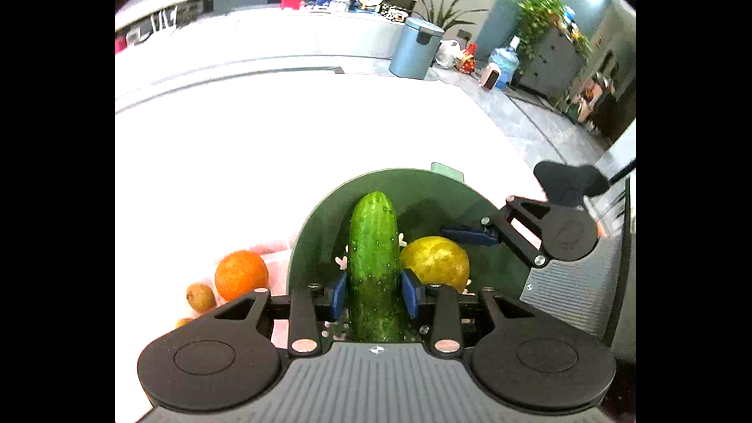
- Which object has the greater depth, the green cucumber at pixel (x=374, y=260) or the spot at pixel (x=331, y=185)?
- The spot at pixel (x=331, y=185).
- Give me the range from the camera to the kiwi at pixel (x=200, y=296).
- 15.1 centimetres.
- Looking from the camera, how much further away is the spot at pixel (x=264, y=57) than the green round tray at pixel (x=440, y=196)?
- 95.5 centimetres.
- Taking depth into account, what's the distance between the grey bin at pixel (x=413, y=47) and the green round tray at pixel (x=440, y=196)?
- 138.8 centimetres.
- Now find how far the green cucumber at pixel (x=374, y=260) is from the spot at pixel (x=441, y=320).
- 7.6 centimetres.
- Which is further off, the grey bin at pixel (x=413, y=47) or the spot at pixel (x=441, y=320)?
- The grey bin at pixel (x=413, y=47).
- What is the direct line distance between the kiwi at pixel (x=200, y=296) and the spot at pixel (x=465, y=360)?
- 19.4 centimetres.
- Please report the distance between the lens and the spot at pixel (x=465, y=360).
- 5.4 centimetres.
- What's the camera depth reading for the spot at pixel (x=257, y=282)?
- 16.3 centimetres.
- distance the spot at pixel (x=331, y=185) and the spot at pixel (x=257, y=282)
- 13.7 centimetres.
